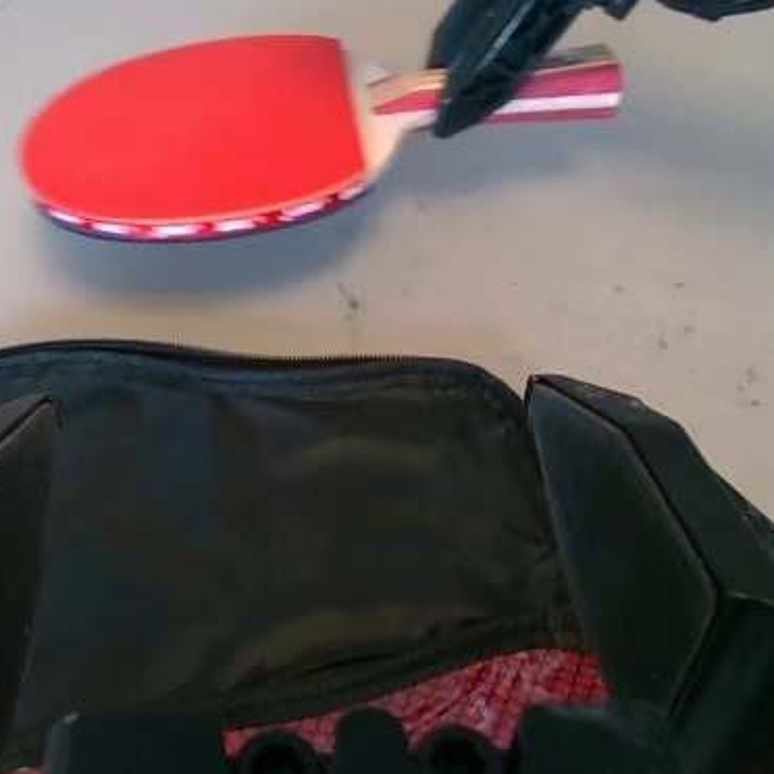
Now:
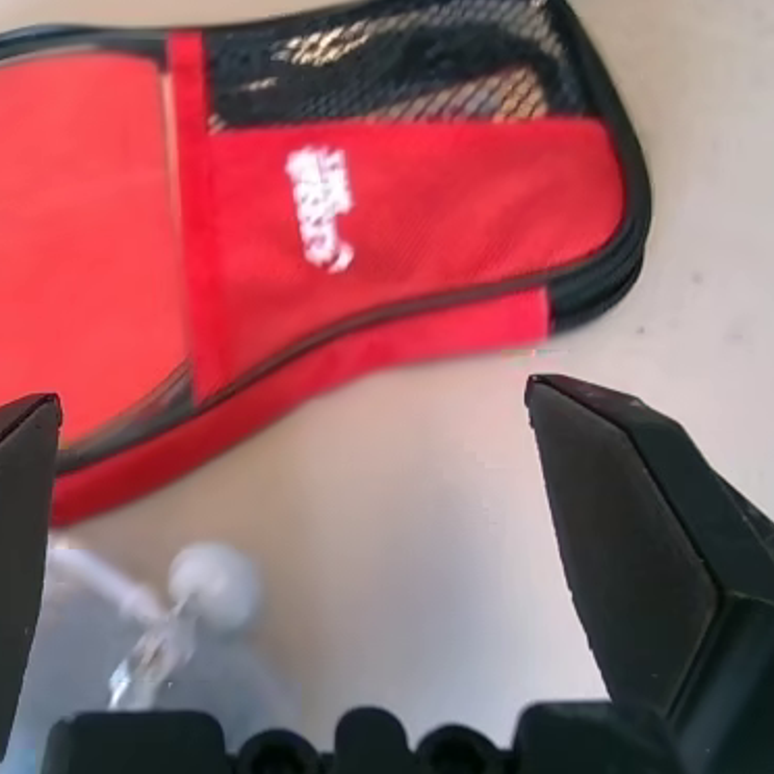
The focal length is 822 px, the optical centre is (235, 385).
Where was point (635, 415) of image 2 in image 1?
on the gripper
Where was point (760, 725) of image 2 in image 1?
on the gripper
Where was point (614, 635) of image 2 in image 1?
on the gripper
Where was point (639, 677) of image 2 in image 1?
on the gripper
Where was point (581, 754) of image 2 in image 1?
on the gripper
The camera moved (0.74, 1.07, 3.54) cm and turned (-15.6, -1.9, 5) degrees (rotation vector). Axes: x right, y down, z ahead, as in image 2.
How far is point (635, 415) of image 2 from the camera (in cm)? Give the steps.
Match in image 1: it moves with the camera, so can't triangulate
Depth by eye ≈ 9.8 cm
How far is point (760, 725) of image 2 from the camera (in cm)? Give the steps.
Match in image 1: it moves with the camera, so can't triangulate
Depth by eye ≈ 7.4 cm
